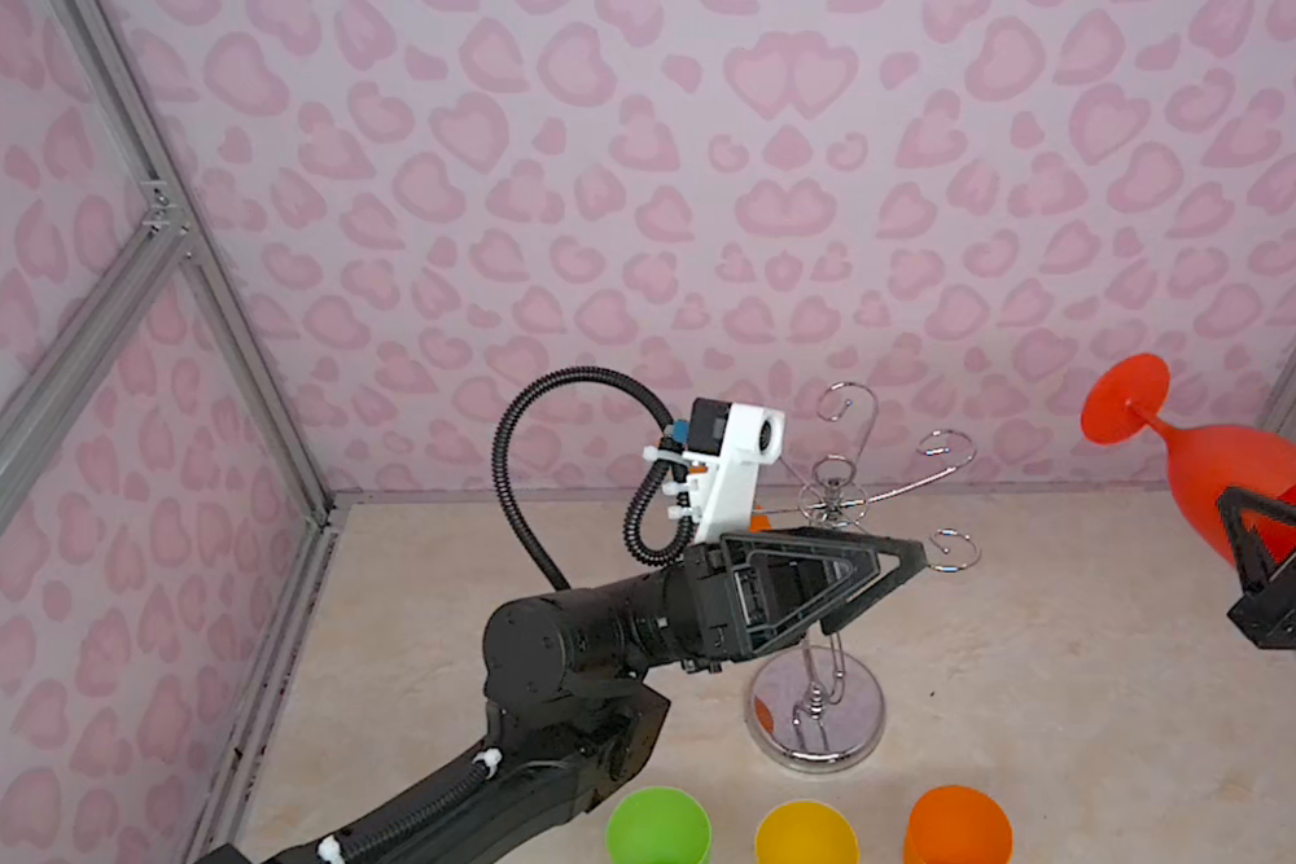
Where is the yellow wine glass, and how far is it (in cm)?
(808, 855), 81.3 cm
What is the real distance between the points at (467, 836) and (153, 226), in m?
0.737
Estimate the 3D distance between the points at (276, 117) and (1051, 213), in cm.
75.3
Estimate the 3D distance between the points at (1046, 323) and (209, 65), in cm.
86.4
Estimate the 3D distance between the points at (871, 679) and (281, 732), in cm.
62.6
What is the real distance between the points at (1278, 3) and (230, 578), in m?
1.176
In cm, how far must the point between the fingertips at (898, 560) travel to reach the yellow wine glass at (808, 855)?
38.7
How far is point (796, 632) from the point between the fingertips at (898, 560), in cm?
7.1
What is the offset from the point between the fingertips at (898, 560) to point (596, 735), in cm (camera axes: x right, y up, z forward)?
-16.8, -10.2, 6.0
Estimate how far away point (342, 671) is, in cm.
107.0
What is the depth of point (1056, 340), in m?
1.098
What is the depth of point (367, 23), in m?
0.846
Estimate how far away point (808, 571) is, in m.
0.581
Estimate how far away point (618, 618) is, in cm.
54.4
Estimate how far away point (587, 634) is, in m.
0.517
